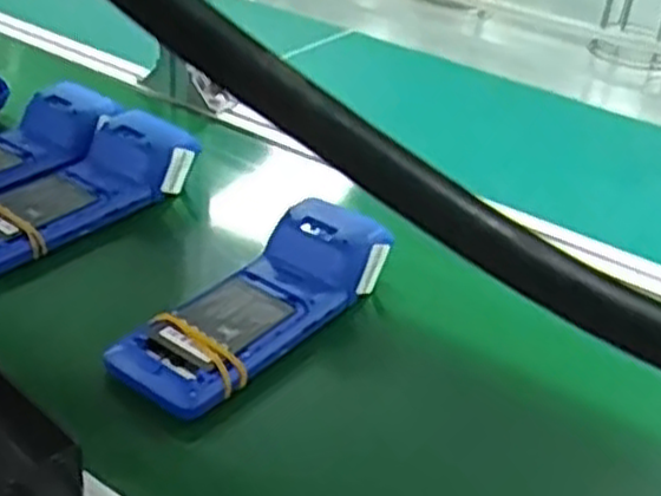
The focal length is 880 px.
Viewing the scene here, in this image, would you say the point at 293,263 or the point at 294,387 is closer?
the point at 294,387

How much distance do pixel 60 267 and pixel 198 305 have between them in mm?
152

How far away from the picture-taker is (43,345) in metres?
0.747

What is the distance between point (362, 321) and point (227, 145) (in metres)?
0.376

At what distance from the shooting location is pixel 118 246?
74.5 centimetres

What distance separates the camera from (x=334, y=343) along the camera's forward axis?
2.196ft

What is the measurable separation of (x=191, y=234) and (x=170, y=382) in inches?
11.22

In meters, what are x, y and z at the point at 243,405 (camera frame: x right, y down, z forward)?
(-0.055, 0.100, 0.561)

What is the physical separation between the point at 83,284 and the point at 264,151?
1.153ft

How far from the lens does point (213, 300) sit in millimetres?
611

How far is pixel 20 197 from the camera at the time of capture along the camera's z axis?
27.99 inches

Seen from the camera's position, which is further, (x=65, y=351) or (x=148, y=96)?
(x=148, y=96)

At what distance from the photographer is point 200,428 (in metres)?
0.544

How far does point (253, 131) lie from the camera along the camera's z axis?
998mm

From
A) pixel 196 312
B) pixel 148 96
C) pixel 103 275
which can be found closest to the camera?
pixel 196 312

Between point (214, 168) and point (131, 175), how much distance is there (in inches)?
10.05

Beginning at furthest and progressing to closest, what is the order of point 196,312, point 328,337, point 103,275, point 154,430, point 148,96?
point 148,96 > point 103,275 > point 328,337 > point 196,312 > point 154,430

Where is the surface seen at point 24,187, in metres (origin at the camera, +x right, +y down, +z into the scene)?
(-0.250, -0.050, 0.720)

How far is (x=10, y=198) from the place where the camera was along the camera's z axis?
70.6 centimetres

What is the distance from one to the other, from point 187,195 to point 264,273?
17.0 centimetres

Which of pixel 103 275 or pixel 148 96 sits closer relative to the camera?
pixel 103 275

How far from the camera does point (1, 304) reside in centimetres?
66.8

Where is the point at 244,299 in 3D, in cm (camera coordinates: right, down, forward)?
(-5.9, 3.5, 60.3)
